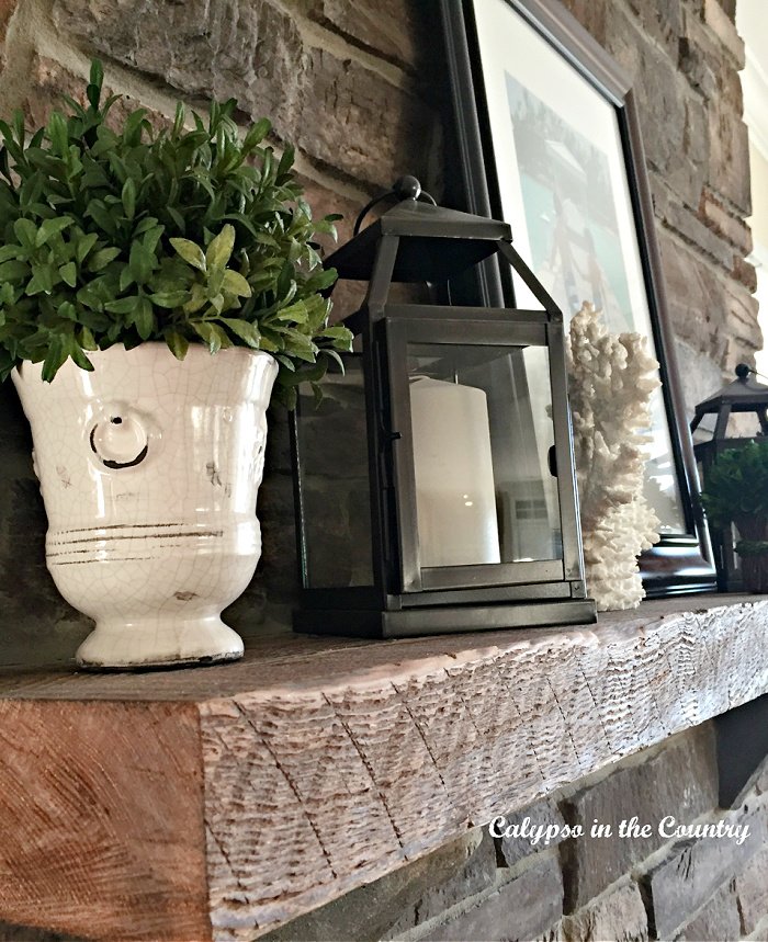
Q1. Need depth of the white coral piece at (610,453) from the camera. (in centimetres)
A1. 117.6 centimeters.

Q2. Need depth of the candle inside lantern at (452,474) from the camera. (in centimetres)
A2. 99.5 centimeters.

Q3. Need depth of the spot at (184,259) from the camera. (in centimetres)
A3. 82.2 centimeters.

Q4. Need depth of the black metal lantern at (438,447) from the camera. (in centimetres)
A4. 99.3 centimeters.

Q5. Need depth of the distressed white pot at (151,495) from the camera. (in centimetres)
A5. 83.4 centimeters.

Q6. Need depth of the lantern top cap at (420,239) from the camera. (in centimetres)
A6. 108.9 centimeters.

